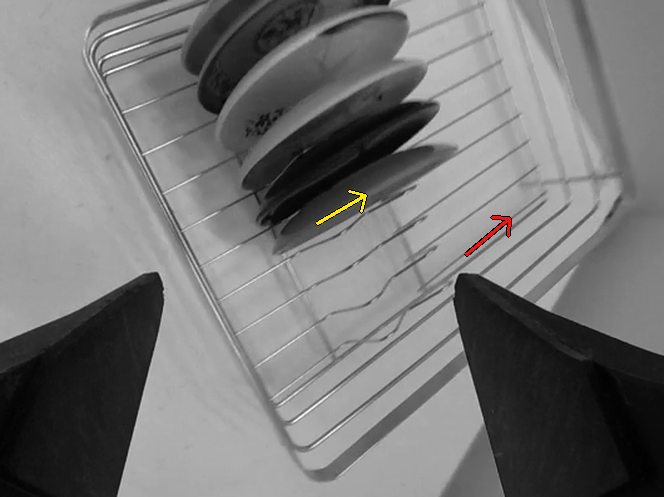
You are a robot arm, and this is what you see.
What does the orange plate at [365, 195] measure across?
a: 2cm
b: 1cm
a
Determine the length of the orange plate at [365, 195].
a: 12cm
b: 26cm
a
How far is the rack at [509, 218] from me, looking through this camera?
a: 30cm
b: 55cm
b
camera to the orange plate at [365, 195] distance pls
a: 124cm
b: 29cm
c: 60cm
b
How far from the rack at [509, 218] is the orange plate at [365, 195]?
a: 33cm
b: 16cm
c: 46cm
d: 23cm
a
